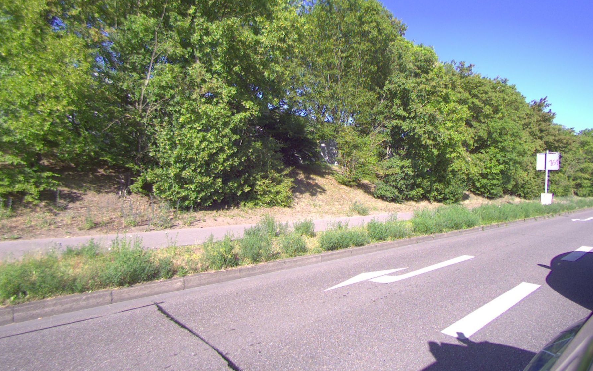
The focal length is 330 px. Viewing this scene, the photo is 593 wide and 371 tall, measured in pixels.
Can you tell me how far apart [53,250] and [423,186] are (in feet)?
63.7

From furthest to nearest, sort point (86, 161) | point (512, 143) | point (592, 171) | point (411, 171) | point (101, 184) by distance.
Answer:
point (592, 171), point (512, 143), point (411, 171), point (86, 161), point (101, 184)

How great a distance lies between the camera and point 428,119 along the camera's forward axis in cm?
1766

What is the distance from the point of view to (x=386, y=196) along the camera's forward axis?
18.8 metres

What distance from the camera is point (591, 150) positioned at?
60.0 meters

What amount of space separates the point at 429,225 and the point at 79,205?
10206 mm

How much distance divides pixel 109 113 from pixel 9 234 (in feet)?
12.6

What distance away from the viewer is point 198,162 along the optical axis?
9.89 m

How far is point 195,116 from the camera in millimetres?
10272

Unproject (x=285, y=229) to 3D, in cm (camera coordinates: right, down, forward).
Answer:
(-28, 112, 860)

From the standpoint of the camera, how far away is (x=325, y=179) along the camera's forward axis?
59.8 ft

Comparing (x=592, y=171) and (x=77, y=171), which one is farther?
(x=592, y=171)

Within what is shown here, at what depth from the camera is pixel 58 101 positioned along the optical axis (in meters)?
7.85

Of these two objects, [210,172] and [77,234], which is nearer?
[77,234]

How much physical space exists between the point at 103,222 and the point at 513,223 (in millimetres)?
16656

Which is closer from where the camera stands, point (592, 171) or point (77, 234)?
point (77, 234)

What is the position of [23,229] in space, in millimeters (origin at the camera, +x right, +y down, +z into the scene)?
(-6118, 944, 7182)

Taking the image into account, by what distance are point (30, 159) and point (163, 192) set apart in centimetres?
368

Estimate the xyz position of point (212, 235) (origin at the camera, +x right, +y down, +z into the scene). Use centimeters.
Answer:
(-198, 114, 772)

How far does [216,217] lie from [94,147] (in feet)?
13.0

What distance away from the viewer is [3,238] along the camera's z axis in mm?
6713

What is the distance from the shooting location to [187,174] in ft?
31.9

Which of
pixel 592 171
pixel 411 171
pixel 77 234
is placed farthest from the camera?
pixel 592 171
